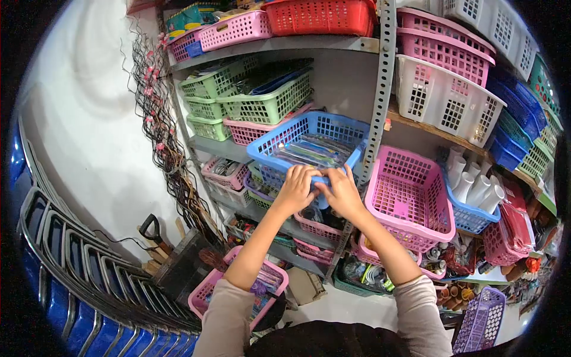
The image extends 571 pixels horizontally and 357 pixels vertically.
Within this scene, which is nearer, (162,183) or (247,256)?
(247,256)

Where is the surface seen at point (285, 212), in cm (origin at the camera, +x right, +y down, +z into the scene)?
(-0.9, 8.3, 41.9)

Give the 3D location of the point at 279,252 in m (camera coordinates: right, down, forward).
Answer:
(-0.079, 0.602, 1.361)

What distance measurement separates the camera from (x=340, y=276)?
44.63 inches

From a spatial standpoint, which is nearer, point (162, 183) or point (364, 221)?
point (364, 221)

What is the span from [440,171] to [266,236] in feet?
2.352

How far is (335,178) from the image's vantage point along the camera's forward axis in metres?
0.377

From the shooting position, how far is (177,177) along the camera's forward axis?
924mm

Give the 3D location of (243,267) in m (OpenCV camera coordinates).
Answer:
(-0.113, 0.218, 0.393)

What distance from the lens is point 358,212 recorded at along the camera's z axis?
358mm

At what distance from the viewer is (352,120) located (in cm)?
69.6

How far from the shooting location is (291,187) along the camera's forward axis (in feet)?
1.394

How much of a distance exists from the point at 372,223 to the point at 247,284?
327mm

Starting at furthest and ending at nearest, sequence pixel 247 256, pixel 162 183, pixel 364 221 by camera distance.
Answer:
pixel 162 183 > pixel 247 256 > pixel 364 221

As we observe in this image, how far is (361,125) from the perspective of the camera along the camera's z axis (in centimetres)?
68.2

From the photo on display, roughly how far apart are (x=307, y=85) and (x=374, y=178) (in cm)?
54.6

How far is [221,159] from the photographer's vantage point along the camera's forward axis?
110.7 cm

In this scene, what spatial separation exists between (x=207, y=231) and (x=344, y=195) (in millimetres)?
1201

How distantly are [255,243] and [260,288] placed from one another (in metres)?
0.360

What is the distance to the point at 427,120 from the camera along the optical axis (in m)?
0.363

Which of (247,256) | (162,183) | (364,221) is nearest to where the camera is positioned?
(364,221)

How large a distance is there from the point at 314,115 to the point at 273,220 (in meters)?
0.527
